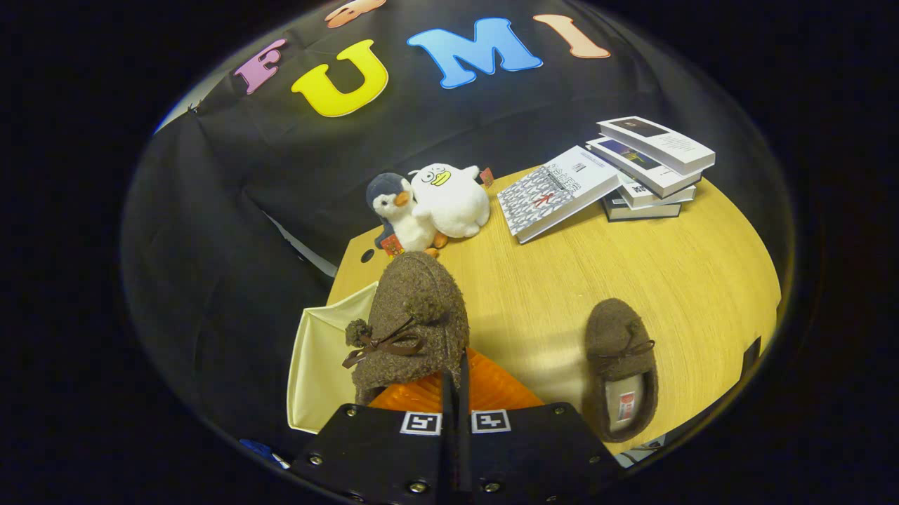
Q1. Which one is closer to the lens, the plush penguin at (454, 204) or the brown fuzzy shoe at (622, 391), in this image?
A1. The closer one is the brown fuzzy shoe.

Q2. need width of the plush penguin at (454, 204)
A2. My estimate is 0.154 m.

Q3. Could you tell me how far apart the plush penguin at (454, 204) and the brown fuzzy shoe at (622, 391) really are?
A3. Around 0.483 m.

